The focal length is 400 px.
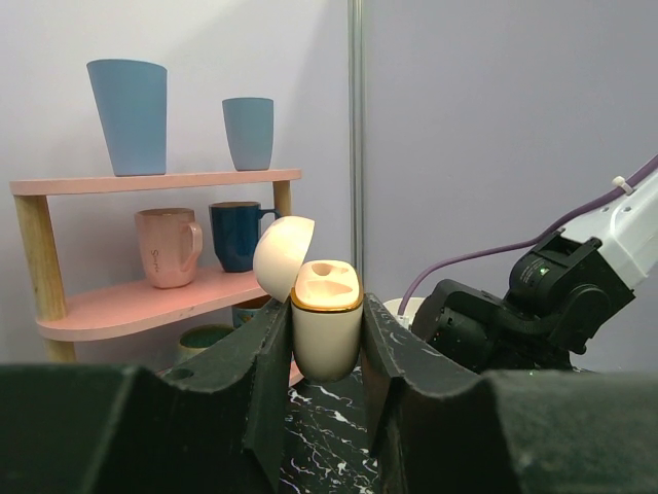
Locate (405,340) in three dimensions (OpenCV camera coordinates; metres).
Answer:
(0.018, 0.022, 0.098)

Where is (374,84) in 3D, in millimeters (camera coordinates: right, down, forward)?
(110, -411, 990)

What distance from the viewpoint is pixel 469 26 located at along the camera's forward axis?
2.668 feet

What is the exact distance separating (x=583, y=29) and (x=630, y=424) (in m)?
0.868

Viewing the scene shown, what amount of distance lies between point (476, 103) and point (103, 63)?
2.248ft

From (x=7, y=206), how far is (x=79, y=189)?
222mm

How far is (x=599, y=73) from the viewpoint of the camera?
26.73 inches

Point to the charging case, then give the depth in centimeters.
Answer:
(327, 329), 11.7 centimeters

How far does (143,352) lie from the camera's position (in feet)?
2.347

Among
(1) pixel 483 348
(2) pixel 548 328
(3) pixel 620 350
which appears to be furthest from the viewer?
(3) pixel 620 350

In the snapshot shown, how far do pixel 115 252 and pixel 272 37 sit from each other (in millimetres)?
535

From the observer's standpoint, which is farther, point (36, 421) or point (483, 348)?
point (483, 348)

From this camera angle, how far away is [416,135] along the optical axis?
0.936 meters

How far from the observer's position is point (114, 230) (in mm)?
666

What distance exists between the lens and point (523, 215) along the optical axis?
80.1cm

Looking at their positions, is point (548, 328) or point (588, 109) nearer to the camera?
point (548, 328)

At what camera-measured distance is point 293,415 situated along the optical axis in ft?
1.975

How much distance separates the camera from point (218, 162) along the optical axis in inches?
30.87
